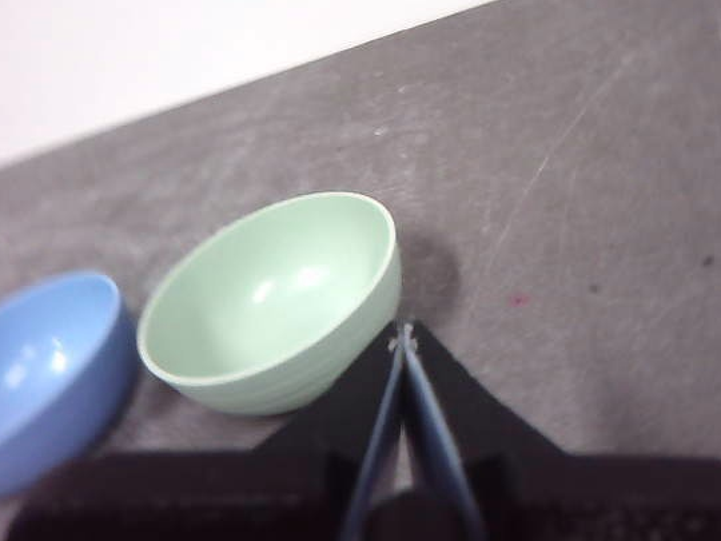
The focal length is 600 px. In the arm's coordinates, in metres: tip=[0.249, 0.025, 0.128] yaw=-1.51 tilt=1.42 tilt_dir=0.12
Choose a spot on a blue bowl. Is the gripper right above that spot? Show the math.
Blue bowl: pixel (39, 374)
Where the gripper would land: below the picture
Gap right in the picture ≈ -0.278 m
Gap up in the picture ≈ 0.177 m
Picture right, in the arm's axes = (cos(yaw), sin(yaw)) = (cos(-1.51), sin(-1.51)) = (0.061, -0.998)
Picture up, in the arm's axes = (-sin(yaw), cos(yaw)) = (0.998, 0.061)
Move = gap right × picture right + gap up × picture up = -0.278 × (0.061, -0.998) + 0.177 × (0.998, 0.061) = (0.160, 0.288) m
Goal = tip + move = (0.249, 0.025) + (0.160, 0.288) = (0.409, 0.313) m
Distance to move = √(0.160² + 0.288²) = 0.329 m
Lined up (within 0.02 m)? 0.329 ≥ 0.02, so no
